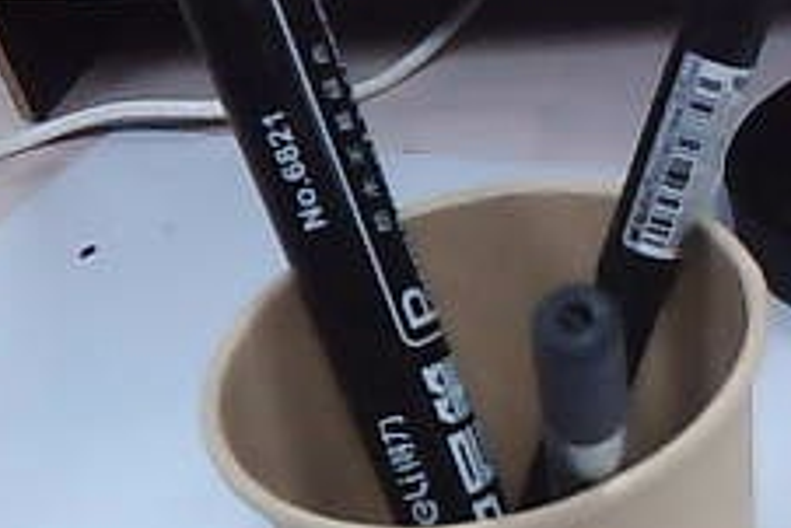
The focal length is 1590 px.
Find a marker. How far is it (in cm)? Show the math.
Position in the image: (260, 33)
Edges: (270, 213), (380, 169)
Size in the image = sqrt((380 - 270)^2 + (213 - 169)^2) = 118 px
True size: about 1.6 cm
Distance = focal length * true size / size in the image = 1590 * 1.6 / 118 = 21.6 cm
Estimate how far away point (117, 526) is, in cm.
34.2
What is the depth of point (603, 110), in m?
0.44
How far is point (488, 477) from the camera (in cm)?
22.7
